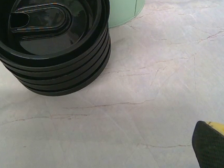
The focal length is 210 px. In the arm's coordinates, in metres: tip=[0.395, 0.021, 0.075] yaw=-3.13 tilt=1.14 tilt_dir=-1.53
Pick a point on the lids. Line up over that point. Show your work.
Lids: pixel (45, 42)
Where the gripper would land: (98, 164)
Error right in the picture: about -0.035 m
Error up in the picture: about 0.073 m
Picture right, in the arm's axes = (cos(yaw), sin(yaw)) = (cos(-3.13), sin(-3.13)) = (-1.000, -0.012)
Picture up, in the arm's axes = (-sin(yaw), cos(yaw)) = (0.012, -1.000)
Move = error right * picture right + error up * picture up = -0.035 * (-1.000, -0.012) + 0.073 * (0.012, -1.000) = (0.036, -0.073) m
Goal = tip + move = (0.395, 0.021) + (0.036, -0.073) = (0.431, -0.052) m
Distance to move = sqrt(0.036^2 + (-0.073)^2) = 0.081 m
Already lined up (within 0.02 m)? 0.081 >= 0.02, so no
